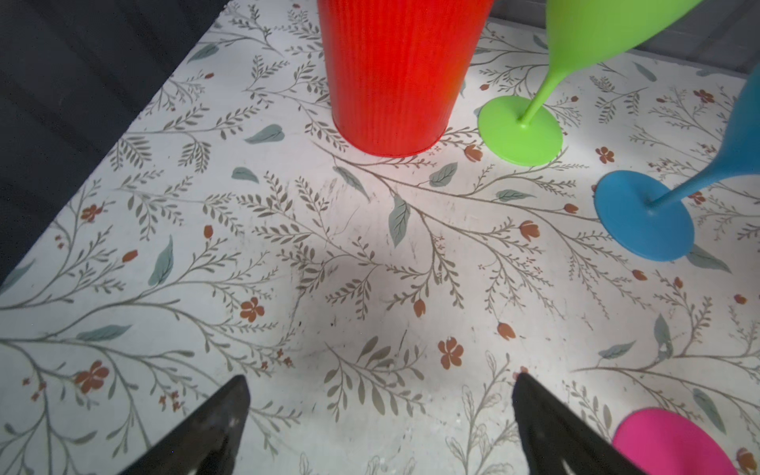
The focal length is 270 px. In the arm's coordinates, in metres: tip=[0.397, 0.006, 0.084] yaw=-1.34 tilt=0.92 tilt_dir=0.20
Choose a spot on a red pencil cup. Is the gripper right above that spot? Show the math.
Red pencil cup: pixel (399, 46)
Spot straight below the gripper: (373, 385)
Error right in the image ~ 0.013 m
Error up in the image ~ 0.154 m
Image right, in the arm's axes = (cos(yaw), sin(yaw)) = (cos(-1.34), sin(-1.34)) = (0.229, -0.973)
Image up, in the arm's axes = (-sin(yaw), cos(yaw)) = (0.973, 0.229)
Move = error right * image right + error up * image up = 0.013 * (0.229, -0.973) + 0.154 * (0.973, 0.229) = (0.153, 0.023) m
Target = tip + move = (0.397, 0.006) + (0.153, 0.023) = (0.550, 0.029) m
Length of the move = sqrt(0.153**2 + 0.023**2) = 0.155 m
Lined up (within 0.02 m)? 0.155 >= 0.02, so no
